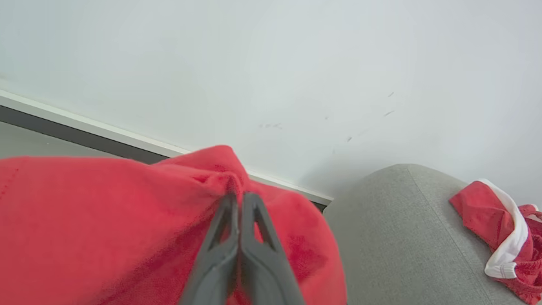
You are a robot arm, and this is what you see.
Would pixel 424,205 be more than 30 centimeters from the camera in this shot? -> yep
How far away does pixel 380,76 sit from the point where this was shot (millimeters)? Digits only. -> 645
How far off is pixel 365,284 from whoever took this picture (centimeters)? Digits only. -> 54.2
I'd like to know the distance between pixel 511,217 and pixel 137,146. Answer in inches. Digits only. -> 25.6
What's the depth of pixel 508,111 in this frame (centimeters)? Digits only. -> 77.0
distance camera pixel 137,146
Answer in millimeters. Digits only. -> 622
